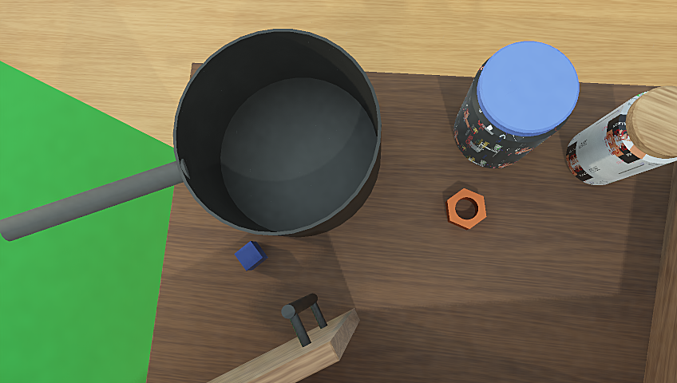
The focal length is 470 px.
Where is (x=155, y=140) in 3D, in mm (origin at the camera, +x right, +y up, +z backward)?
(-441, 122, -1128)

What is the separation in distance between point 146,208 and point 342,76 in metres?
0.776

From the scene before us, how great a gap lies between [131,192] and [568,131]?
0.464 m

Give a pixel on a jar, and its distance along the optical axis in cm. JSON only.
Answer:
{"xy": [627, 139], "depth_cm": 38.9}

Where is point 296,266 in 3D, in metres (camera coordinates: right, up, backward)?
(-0.048, -0.085, -0.535)

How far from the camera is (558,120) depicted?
0.381m

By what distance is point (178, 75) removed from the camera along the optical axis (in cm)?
158.4

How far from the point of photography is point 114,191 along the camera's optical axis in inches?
17.22

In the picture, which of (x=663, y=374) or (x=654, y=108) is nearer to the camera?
(x=654, y=108)

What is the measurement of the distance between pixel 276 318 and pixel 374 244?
138 mm

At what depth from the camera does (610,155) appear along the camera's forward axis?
421 millimetres

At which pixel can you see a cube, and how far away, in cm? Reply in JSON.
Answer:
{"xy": [251, 255], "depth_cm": 51.9}

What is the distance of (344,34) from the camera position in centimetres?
153.7

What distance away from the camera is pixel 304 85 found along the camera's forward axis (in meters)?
0.560

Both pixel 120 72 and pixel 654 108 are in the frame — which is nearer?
pixel 654 108

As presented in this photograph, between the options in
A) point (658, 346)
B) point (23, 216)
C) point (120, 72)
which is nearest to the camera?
point (23, 216)

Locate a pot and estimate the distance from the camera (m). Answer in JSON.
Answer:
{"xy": [258, 141], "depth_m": 0.557}

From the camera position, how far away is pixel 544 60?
389mm

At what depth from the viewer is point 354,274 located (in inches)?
20.74

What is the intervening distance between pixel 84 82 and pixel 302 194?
1.418m
